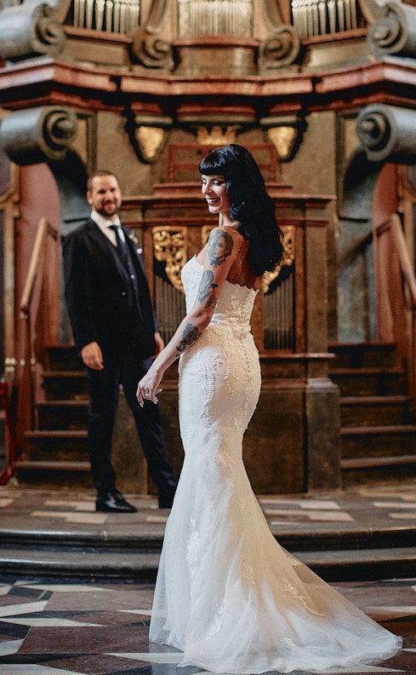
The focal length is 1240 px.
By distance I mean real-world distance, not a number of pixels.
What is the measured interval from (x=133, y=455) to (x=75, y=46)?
9.65ft

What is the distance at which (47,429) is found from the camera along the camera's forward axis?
7028 millimetres

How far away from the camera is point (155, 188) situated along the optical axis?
6560mm

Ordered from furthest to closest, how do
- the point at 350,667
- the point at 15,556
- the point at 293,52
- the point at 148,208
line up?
the point at 293,52
the point at 148,208
the point at 15,556
the point at 350,667

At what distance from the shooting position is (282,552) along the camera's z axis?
12.7ft

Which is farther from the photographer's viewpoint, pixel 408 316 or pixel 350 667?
pixel 408 316

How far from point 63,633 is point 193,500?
63 centimetres

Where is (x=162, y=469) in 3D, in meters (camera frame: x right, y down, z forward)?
(-0.21, 0.60, 5.67)

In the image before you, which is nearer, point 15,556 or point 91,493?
point 15,556

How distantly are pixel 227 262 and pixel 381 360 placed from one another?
4266mm

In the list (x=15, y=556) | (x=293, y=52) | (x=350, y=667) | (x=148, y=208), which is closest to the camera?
(x=350, y=667)

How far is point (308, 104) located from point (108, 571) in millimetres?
4232

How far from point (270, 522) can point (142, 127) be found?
11.8ft

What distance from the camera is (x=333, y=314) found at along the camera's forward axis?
8128mm

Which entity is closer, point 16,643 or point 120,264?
point 16,643

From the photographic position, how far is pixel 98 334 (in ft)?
19.1

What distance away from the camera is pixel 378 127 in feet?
25.2

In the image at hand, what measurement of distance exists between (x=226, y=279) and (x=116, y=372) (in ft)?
7.02

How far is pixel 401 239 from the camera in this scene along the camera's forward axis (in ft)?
24.3

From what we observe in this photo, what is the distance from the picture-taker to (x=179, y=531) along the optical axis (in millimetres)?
3824

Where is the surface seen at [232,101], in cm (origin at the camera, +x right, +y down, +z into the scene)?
(16, -157, 827)

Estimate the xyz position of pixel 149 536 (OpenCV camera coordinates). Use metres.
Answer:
(-0.24, 0.81, 5.09)

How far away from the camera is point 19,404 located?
700cm
